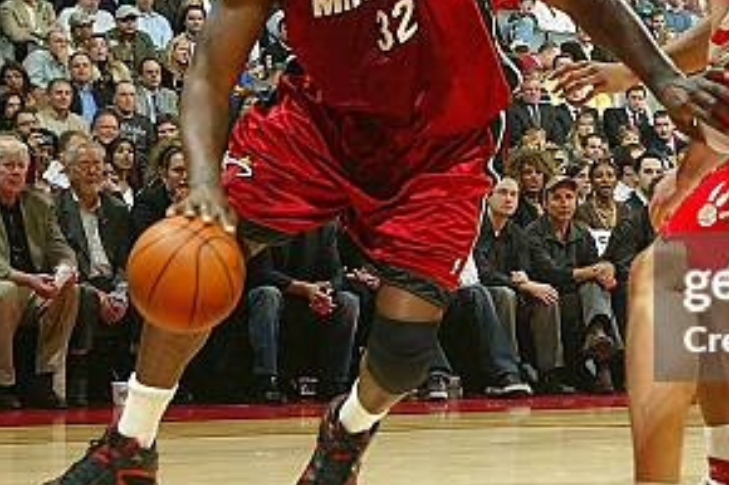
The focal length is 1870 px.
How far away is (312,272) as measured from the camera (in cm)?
875

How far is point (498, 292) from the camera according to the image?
9.11 m

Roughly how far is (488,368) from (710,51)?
215 inches

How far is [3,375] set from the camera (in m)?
8.15

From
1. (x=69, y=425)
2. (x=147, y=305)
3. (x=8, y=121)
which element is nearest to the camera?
(x=147, y=305)

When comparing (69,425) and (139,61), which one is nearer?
(69,425)

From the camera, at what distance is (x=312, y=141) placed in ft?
13.7

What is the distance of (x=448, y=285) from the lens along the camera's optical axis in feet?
13.5

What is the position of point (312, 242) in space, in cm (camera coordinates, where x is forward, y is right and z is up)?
(871, -24, 0)

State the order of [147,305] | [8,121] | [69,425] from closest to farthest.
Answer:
1. [147,305]
2. [69,425]
3. [8,121]

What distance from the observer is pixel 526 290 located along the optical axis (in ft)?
30.0

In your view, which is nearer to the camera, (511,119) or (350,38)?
(350,38)

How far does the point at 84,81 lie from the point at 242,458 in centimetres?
444

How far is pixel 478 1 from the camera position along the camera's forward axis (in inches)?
160

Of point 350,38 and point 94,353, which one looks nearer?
point 350,38

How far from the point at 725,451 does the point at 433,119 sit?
3.47ft

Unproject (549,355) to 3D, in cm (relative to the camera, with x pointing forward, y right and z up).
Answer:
(935, 92, -57)

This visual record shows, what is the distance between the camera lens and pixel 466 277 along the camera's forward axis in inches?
359

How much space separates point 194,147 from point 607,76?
92cm

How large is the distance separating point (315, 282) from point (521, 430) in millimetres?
1700

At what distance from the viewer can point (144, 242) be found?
3.71 meters

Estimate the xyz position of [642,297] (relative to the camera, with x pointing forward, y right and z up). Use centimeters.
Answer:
(363, 54, -11)

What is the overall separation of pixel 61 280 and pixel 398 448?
7.05 ft
